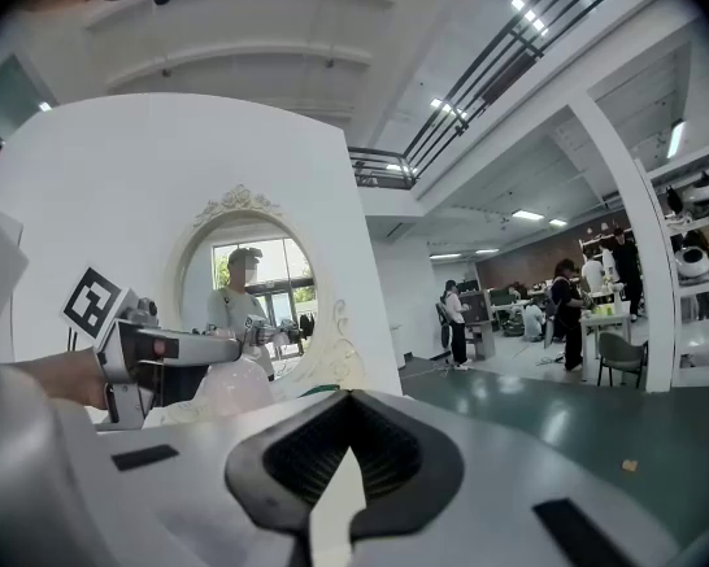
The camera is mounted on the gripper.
Let me know the depth of the surface at (375, 171). Reply in plain English. Depth: 292 cm.
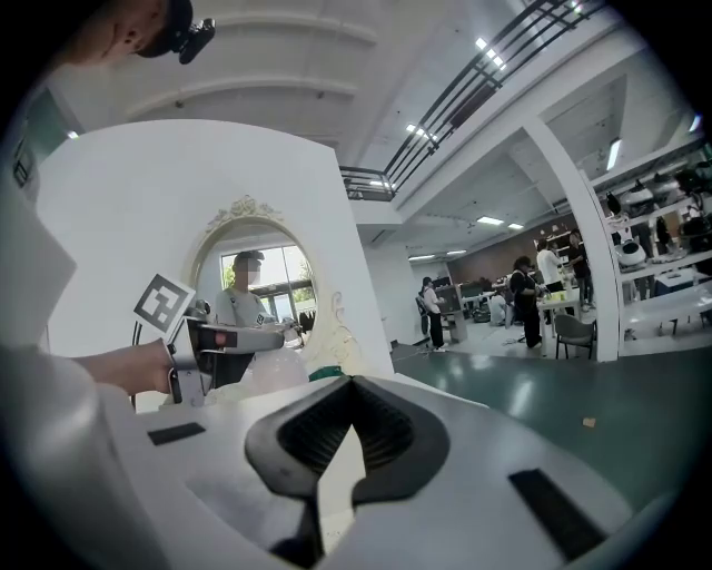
Let me know the depth of the surface at (241, 352). Reply in plain English. Depth: 17 cm.
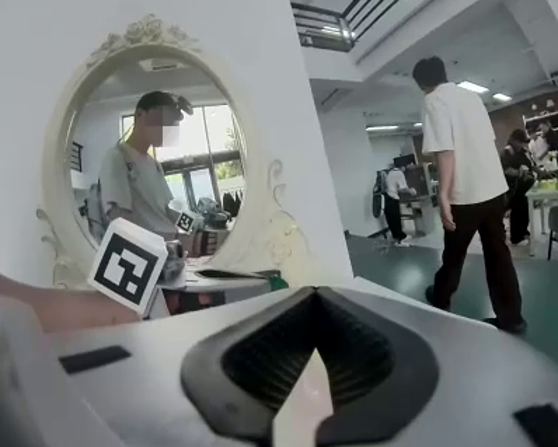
Let me know the depth of the surface at (488, 14). Reply in plain English. Depth: 82 cm.
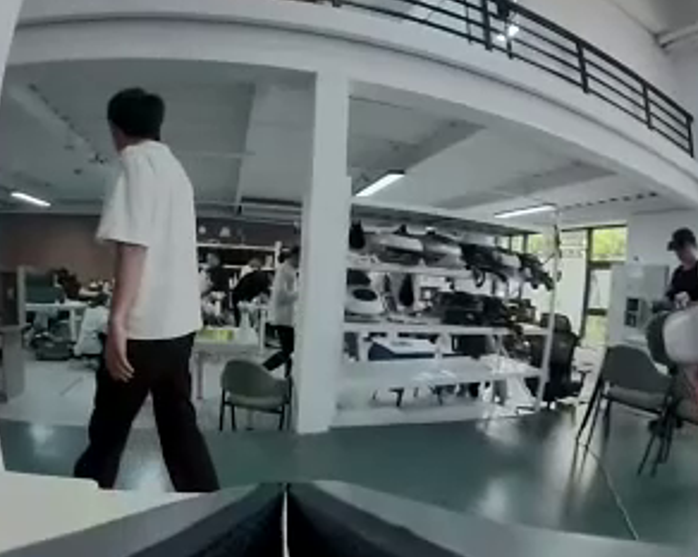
Let me know the depth of the surface at (481, 378). Reply in plain English. Depth: 275 cm.
